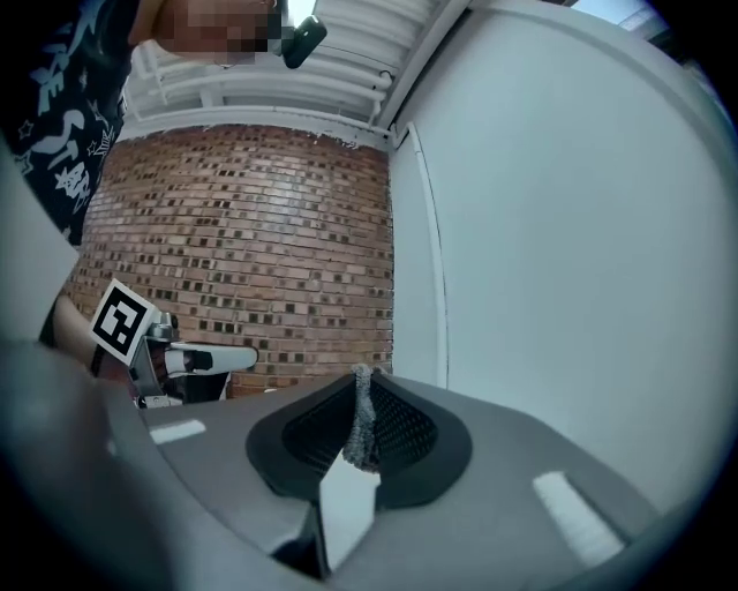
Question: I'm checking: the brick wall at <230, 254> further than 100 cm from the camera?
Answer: no

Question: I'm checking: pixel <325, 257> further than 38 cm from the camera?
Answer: yes

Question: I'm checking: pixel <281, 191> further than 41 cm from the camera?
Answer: yes

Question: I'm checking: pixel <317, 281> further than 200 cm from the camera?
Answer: no

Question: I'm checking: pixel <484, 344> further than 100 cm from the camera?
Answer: no

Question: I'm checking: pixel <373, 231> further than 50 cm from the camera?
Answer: yes

